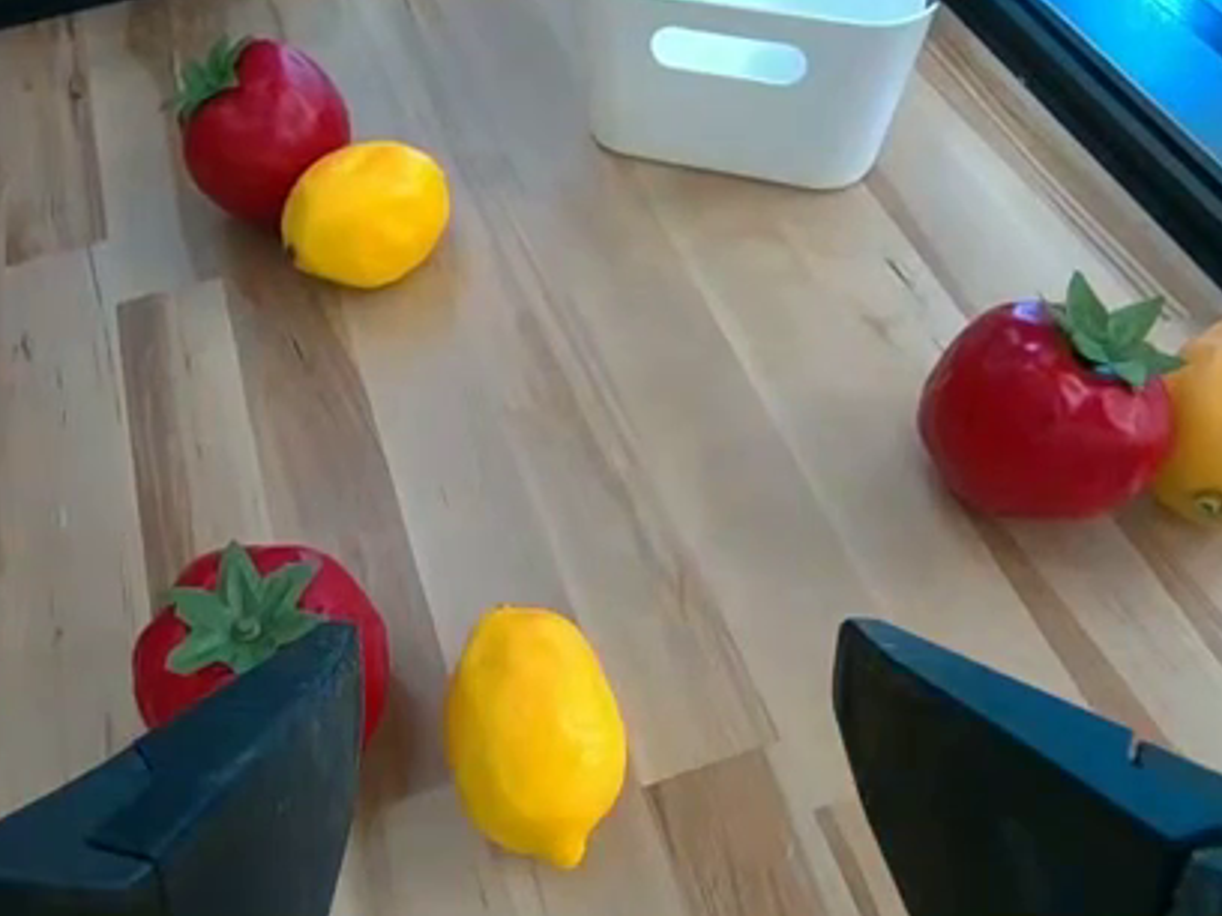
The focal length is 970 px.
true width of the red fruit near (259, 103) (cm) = 6.3
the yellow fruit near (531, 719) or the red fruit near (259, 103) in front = yellow fruit
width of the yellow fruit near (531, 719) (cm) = 4.6
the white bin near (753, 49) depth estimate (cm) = 35.9
